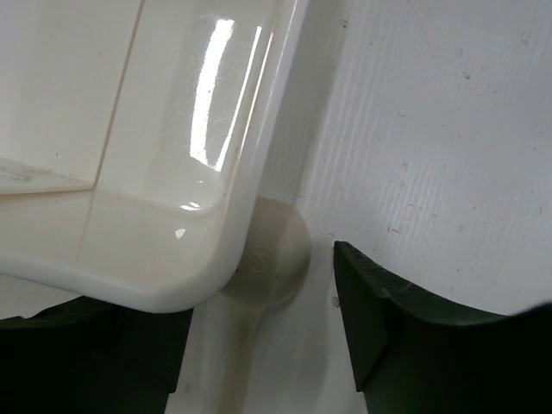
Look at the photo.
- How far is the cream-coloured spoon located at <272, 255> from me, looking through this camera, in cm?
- Looks like 15.2 cm.
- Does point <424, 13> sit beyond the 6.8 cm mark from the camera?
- yes
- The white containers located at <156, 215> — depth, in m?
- Around 0.143 m.
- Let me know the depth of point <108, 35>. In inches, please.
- Maybe 5.6 in.
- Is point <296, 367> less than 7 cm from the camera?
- no
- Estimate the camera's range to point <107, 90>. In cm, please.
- Roughly 14.2 cm from the viewpoint.
